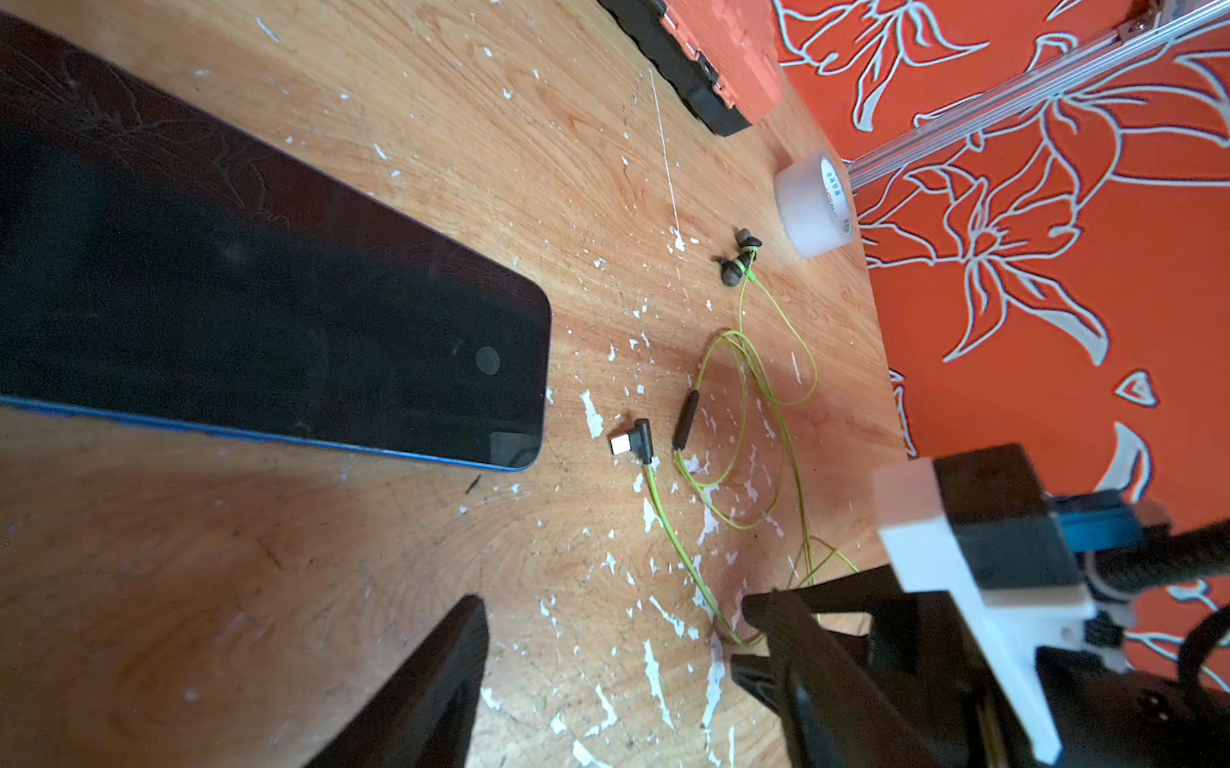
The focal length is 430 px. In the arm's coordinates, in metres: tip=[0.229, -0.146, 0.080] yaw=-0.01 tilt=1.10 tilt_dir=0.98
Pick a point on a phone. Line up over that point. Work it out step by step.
Phone: pixel (220, 297)
Where the gripper would land: (476, 596)
Gap right in the image ≈ -0.078 m
Gap up in the image ≈ 0.065 m
Image right, in the arm's axes = (cos(yaw), sin(yaw)) = (cos(-0.01), sin(-0.01)) = (1.000, -0.010)
Image up, in the arm's axes = (-sin(yaw), cos(yaw)) = (0.010, 1.000)
Move = gap right · image right + gap up · image up = -0.078 · (1.000, -0.010) + 0.065 · (0.010, 1.000) = (-0.077, 0.066) m
Target = tip + move = (0.229, -0.146) + (-0.077, 0.066) = (0.152, -0.080) m
Distance to move = √((-0.077)² + 0.066²) = 0.101 m
Lined up before moving (within 0.02 m)? 0.101 ≥ 0.02, so no
